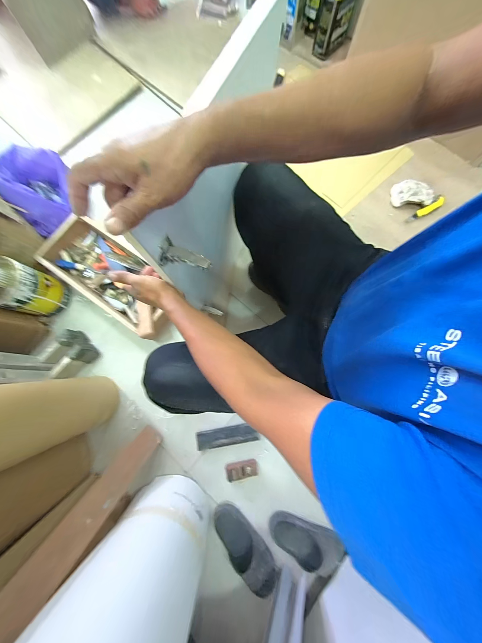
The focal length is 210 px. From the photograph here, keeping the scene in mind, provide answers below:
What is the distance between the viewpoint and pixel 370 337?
245mm

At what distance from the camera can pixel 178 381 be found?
0.351 metres

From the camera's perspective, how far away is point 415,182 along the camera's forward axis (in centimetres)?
86.2

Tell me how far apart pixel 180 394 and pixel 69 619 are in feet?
2.105

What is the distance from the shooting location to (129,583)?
611 millimetres

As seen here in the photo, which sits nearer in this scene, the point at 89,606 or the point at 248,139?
the point at 248,139

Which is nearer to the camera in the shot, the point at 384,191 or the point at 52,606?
the point at 52,606

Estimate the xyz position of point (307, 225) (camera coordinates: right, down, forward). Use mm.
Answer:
(135, -193, 425)

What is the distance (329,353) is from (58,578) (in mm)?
671

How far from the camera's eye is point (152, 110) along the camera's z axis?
1040 millimetres

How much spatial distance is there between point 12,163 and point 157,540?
1589 mm

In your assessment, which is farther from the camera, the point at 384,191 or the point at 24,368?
the point at 384,191

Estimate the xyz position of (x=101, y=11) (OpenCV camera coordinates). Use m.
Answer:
(-0.721, -1.599, 1.087)

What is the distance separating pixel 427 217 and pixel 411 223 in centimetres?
6.0

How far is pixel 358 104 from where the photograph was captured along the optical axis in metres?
0.208

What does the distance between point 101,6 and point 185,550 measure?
2507 mm

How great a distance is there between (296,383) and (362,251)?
1.074ft

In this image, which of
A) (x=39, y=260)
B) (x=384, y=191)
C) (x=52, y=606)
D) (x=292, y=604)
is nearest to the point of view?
(x=52, y=606)

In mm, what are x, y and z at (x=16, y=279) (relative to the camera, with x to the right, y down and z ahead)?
(-729, -136, 685)

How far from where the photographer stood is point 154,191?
0.204 meters

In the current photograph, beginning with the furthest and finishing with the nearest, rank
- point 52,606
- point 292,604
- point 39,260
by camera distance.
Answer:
1. point 39,260
2. point 292,604
3. point 52,606

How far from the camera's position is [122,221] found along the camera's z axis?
0.211 m

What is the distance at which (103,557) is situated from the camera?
632 mm
